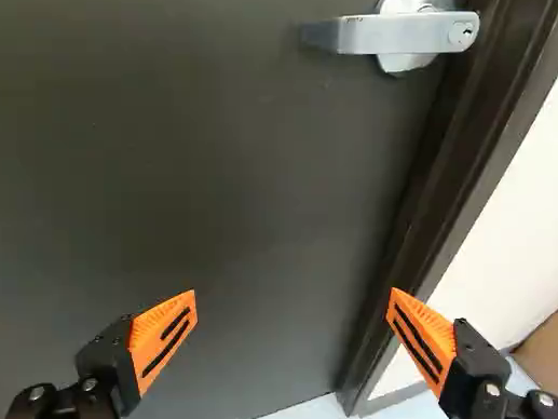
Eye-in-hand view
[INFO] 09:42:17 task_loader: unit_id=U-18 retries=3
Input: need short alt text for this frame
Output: Gripper facing a dark door with a metal lever
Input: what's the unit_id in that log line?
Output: The unit_id is U-18.
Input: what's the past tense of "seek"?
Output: sought
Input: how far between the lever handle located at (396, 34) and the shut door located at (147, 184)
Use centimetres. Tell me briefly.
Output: Estimated: 26.1 cm.
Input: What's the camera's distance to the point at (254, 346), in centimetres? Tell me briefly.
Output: Approximately 49.5 cm.
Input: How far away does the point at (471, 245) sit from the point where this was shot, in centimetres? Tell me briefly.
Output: Roughly 37.4 cm from the viewpoint.
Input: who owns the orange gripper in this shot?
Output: Can't tell from the photo.
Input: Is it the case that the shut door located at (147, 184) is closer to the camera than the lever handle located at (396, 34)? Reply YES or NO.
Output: NO
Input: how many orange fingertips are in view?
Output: There are two orange fingertips in view.
